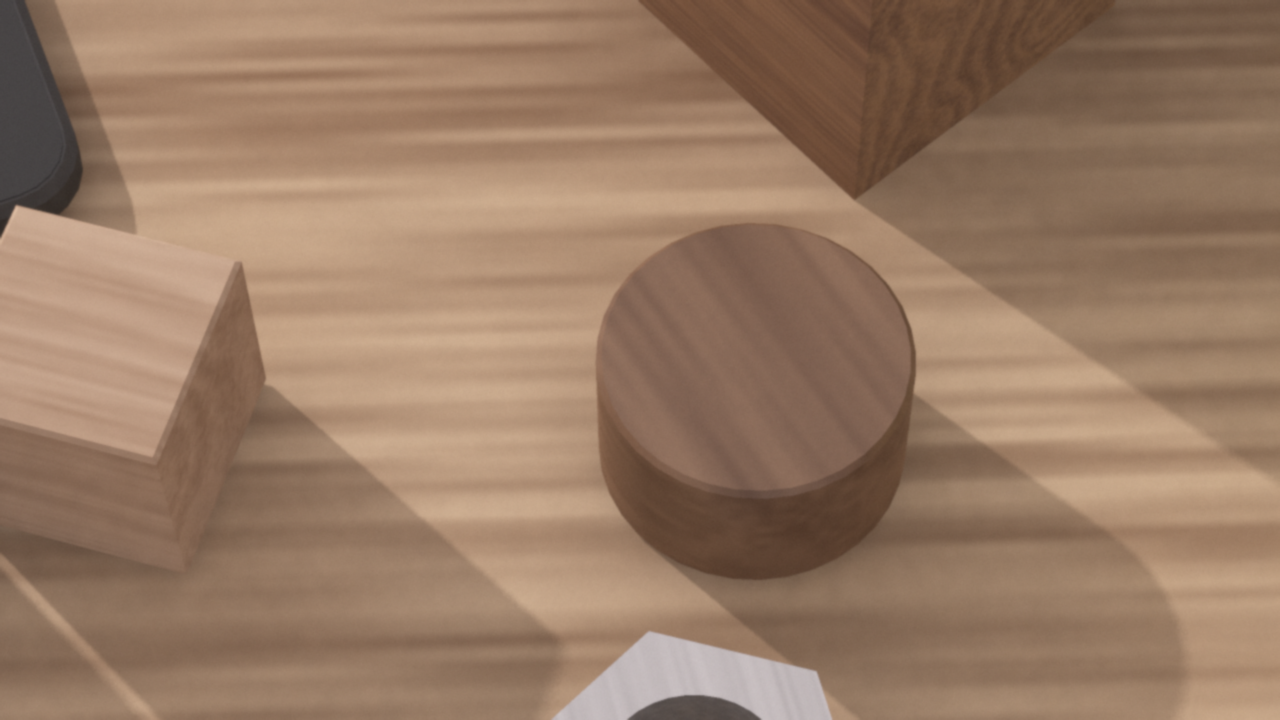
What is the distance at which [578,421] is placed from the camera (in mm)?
459

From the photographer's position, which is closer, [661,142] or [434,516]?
[434,516]

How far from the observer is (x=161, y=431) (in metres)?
0.42

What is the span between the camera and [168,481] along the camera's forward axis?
427 millimetres

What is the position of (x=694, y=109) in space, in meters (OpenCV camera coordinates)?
(0.008, -0.037, 0.487)

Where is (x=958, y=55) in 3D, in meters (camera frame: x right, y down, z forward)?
(0.046, -0.044, 0.468)

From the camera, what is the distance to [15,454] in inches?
16.91

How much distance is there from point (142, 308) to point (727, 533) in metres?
0.08

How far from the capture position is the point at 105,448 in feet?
1.38

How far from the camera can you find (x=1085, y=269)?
0.47 m

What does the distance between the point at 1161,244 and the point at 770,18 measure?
66 millimetres

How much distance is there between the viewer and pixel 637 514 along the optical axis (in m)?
0.44

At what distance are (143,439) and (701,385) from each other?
74mm

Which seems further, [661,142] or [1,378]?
[661,142]

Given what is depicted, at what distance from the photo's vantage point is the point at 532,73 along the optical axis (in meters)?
0.49

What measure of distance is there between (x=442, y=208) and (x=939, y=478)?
0.276 ft

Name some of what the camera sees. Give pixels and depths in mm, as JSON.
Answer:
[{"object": "block", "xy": [119, 386], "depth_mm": 425}]

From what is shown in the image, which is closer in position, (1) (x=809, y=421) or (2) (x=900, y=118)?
(1) (x=809, y=421)
